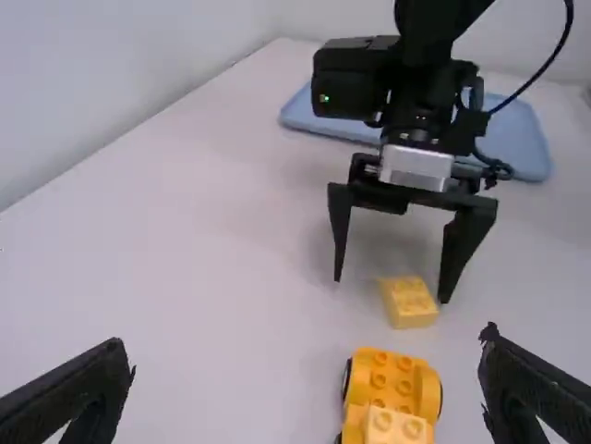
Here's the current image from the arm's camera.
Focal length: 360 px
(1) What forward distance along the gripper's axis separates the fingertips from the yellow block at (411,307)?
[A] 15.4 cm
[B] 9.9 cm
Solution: A
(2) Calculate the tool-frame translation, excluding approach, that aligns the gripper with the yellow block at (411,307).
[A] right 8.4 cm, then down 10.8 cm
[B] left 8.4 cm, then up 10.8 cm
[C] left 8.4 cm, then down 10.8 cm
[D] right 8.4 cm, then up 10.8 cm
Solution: A
